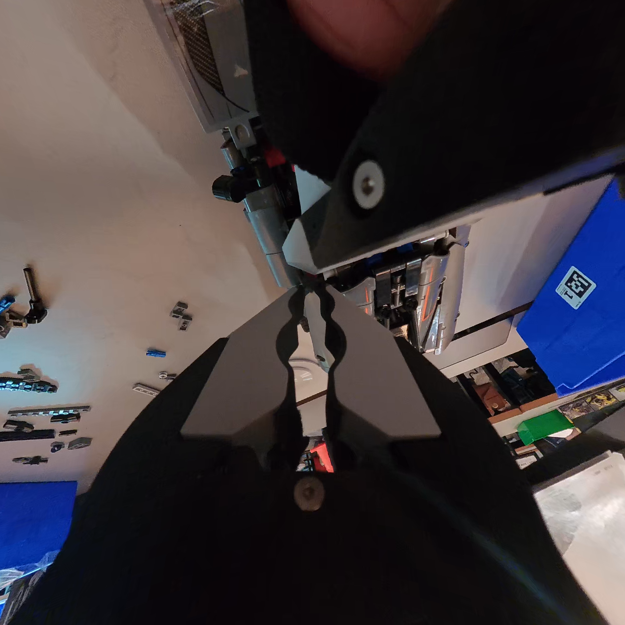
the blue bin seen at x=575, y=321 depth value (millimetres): 285
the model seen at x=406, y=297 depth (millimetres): 155
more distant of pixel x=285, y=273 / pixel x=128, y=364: pixel x=128, y=364
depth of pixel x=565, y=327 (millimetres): 301
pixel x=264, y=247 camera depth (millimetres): 134
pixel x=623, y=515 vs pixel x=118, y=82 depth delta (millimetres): 51
